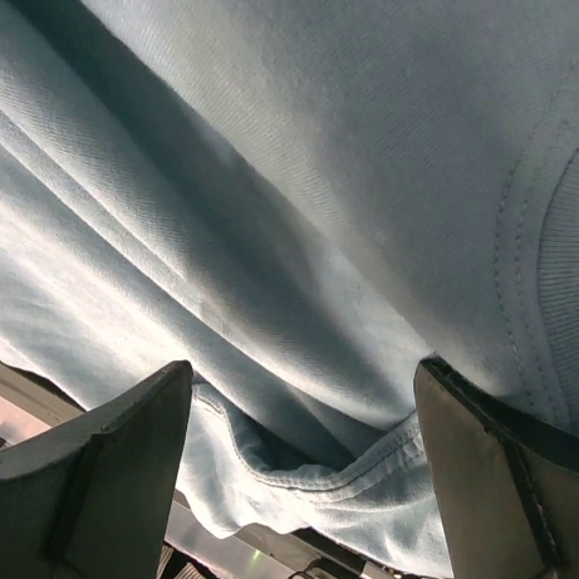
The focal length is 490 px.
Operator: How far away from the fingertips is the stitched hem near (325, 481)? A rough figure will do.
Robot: around 6 cm
